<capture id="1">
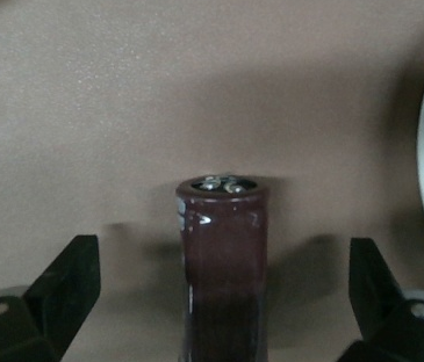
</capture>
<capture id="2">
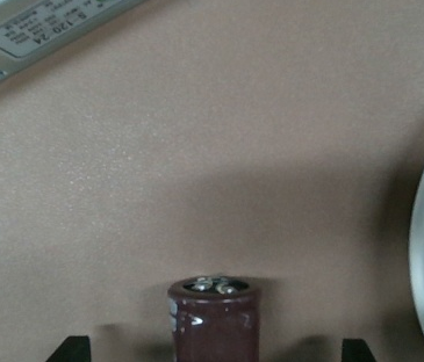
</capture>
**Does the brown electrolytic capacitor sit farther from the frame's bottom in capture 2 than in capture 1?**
No.

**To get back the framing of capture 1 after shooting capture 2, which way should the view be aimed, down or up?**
Down.

